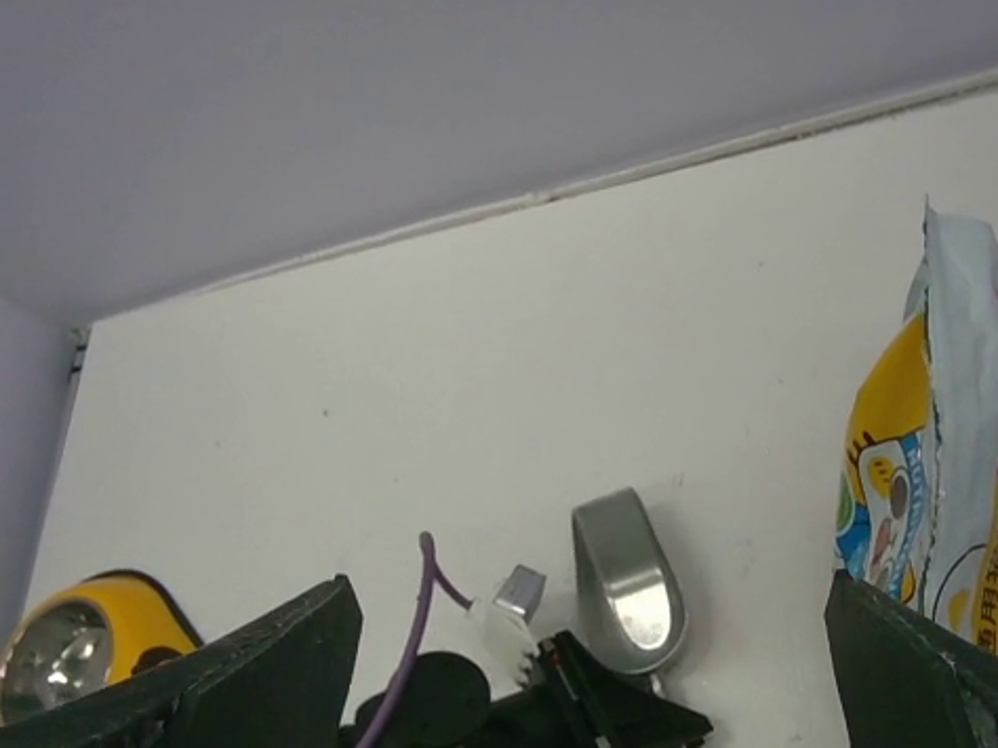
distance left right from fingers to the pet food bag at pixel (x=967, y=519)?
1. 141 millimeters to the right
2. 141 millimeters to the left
1. 141 millimeters to the right
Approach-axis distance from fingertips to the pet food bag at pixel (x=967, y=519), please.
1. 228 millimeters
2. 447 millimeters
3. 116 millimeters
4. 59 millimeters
3. 116 millimeters
